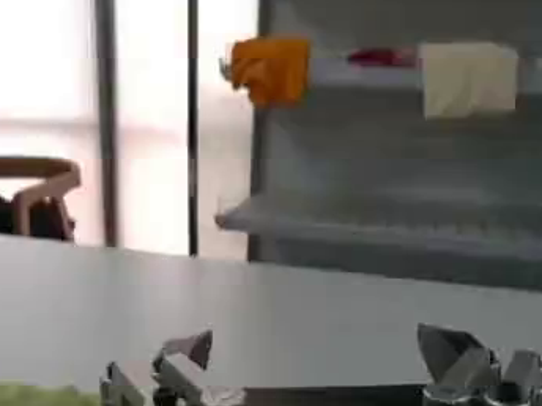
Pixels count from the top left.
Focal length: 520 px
The depth offset of point (144, 126) relative to point (438, 247) is 2.8 feet.
From where the picture was taken, point (46, 25) is about 6.9 feet away.
The range offset of point (141, 10) beyond point (267, 129) is 1.1 feet.
Along the camera's viewing axis, point (48, 98) is 7.0 feet out.
